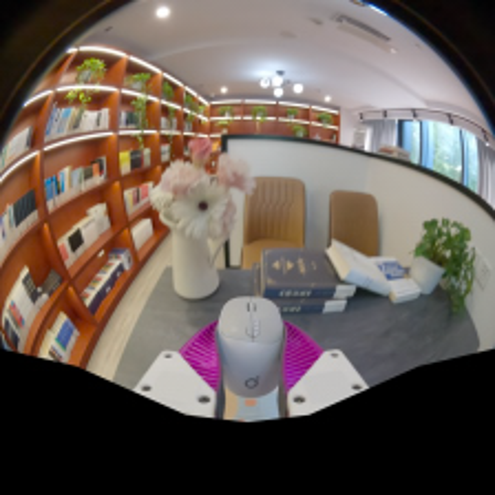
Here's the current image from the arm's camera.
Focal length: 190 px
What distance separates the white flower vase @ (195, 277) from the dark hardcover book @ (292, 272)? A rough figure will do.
Approximately 9 inches.

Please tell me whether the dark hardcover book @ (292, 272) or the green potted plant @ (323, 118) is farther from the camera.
The green potted plant.

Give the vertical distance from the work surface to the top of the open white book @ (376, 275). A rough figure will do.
Approximately 4 inches.

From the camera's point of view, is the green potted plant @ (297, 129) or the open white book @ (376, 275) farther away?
The green potted plant.

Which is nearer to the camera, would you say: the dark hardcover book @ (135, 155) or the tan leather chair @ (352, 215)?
The tan leather chair.

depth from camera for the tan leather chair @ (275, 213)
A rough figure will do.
Approximately 50 inches.

